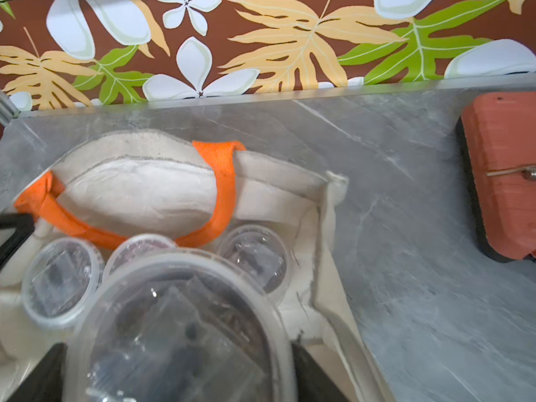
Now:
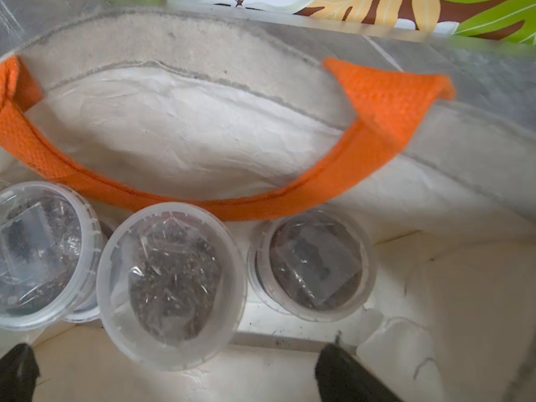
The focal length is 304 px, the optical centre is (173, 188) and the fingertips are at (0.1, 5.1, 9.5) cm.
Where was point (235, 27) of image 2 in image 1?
[155, 132]
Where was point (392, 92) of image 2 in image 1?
[216, 152]
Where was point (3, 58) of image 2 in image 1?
[42, 173]
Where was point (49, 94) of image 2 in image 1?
[68, 186]
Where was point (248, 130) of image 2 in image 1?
[181, 182]
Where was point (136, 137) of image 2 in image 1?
[123, 202]
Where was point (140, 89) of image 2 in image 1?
[119, 171]
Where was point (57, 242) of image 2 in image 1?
[77, 271]
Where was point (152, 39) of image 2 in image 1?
[118, 145]
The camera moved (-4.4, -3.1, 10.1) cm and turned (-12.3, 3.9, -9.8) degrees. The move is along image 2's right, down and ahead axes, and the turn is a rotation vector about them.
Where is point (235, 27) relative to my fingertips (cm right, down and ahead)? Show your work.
In image 1: (155, 132)
Lens distortion: small
Without the rotation = (155, 132) rotated by (12.3, -3.9, 9.8) degrees = (149, 56)
Disparity in x = 149 - 235 = -86 px
Pixels from centre = 149 - 173 = -24 px
Depth = (focal length · move right - pixels from centre · move ahead) / disparity = (304 · (-4.4) - (-24) · 10.1) / (-86) = (-1337.6 - (-242.4)) / (-86) = -1095.2 / (-86) = 12.7 cm
Right of the camera ≈ 2.6 cm
Down from the camera ≈ -6.3 cm
From the fingertips = (right, down, depth) - fingertips = (2.6, -6.3, 12.7) - (0.1, 5.1, 9.5) = (2.5, -11.4, 3.2) cm
Would closing now pinch that exact spot? no
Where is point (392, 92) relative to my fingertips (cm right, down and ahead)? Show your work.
In image 1: (216, 152)
Lens distortion: small
Without the rotation = (216, 152) rotated by (12.3, -3.9, 9.8) degrees = (208, 90)
Disparity in x = 208 - 392 = -184 px
Pixels from centre = 208 - 173 = 35 px
Depth = (focal length · move right - pixels from centre · move ahead) / disparity = (304 · (-4.4) - 35 · 10.1) / (-184) = (-1337.6 - 353.5) / (-184) = -1691.1 / (-184) = 9.2 cm
Right of the camera ≈ 6.6 cm
Down from the camera ≈ -2.7 cm
From the fingertips = (right, down, depth) - fingertips = (6.6, -2.7, 9.2) - (0.1, 5.1, 9.5) = (6.5, -7.8, -0.3) cm
Would closing now pinch that exact spot? no
